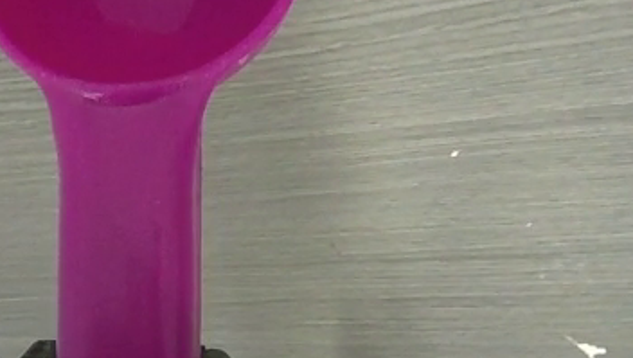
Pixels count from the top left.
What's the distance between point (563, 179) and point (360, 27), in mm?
I'd say 97 millimeters.

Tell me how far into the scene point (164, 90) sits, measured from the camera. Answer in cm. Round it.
Depth: 10 centimeters.

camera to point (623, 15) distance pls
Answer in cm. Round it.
Depth: 27 centimeters.

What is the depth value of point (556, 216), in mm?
323 millimeters from the camera.

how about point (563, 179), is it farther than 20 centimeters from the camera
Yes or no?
yes

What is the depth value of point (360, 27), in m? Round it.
Somewhere near 0.28 meters.

